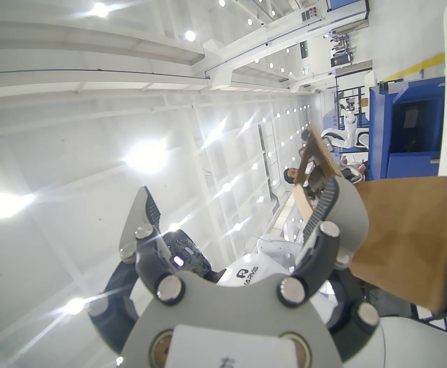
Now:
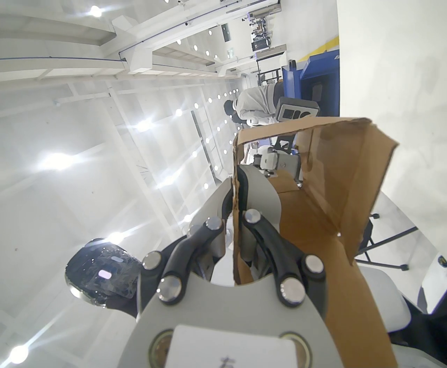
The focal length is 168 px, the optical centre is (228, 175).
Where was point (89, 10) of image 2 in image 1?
[185, 35]
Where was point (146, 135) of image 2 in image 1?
[215, 143]
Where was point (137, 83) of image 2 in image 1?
[215, 97]
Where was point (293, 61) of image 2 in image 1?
[385, 83]
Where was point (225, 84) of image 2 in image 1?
[296, 100]
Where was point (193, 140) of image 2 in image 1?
[255, 152]
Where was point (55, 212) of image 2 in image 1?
[135, 196]
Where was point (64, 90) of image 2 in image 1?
[159, 100]
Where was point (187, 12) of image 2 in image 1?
[268, 33]
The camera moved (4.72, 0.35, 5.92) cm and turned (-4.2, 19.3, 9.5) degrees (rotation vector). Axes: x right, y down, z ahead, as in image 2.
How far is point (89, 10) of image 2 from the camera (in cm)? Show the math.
In image 1: (185, 35)
Lens distortion: too large to triangulate
Depth by eye ≈ 298.5 cm
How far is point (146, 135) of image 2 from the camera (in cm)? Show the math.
In image 1: (215, 143)
Lens distortion: small
Without the rotation = (215, 143) rotated by (4.2, -19.3, -9.5) degrees = (147, 134)
Parallax in x = 147 - 146 = 1 px, too small to triangulate
Depth by eye ≈ 442.6 cm
